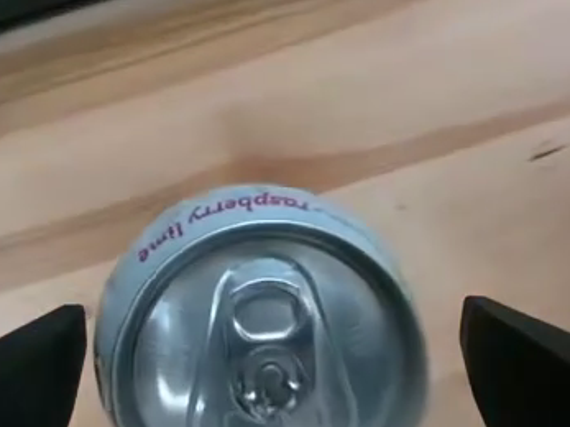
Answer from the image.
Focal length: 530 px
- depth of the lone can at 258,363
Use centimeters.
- 10.1 cm.
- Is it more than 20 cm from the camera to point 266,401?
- No.
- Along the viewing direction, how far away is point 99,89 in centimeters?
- 20.1 cm.
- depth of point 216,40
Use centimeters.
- 20.8 cm.
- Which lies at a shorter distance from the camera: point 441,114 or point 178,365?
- Point 178,365.
